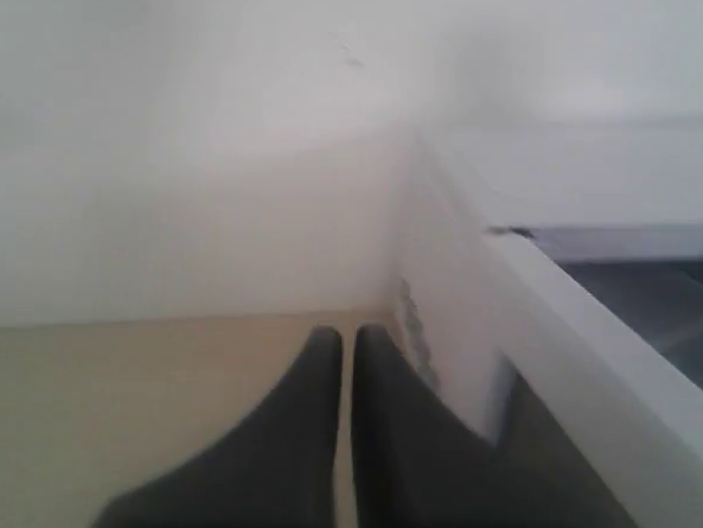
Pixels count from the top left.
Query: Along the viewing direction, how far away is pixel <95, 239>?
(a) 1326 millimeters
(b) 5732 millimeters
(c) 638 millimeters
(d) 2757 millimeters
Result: c
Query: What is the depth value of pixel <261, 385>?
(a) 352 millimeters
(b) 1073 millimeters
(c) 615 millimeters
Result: c
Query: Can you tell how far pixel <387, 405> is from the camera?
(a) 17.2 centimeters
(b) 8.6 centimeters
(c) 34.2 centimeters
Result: b
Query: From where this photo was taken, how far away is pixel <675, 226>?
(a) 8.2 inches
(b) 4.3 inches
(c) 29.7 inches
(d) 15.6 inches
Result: d
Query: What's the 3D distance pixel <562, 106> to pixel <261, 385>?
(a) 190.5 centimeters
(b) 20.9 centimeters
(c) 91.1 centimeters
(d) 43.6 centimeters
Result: d
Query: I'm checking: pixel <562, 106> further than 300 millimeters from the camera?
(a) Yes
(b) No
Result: a
